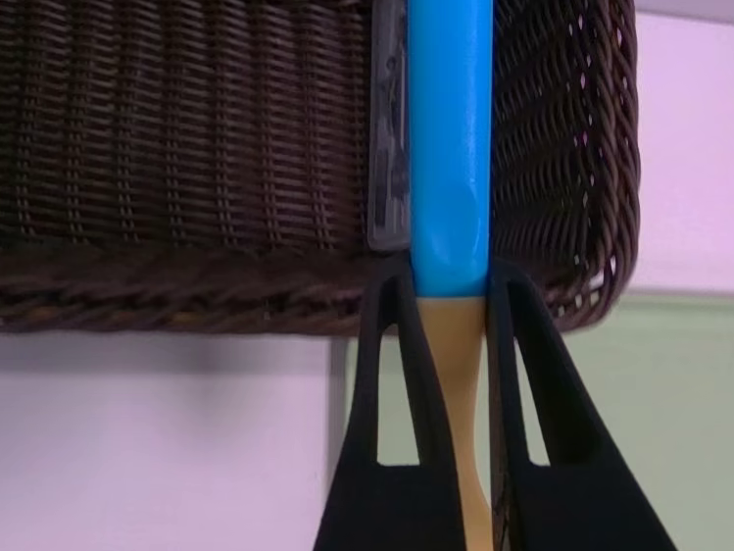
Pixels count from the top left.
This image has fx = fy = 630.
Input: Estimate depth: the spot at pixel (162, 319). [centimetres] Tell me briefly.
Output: 19.1 centimetres or so.
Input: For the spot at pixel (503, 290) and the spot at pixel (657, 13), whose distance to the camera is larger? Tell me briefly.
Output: Farther: the spot at pixel (657, 13)
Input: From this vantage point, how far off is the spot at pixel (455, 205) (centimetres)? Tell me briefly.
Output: 10.2 centimetres.
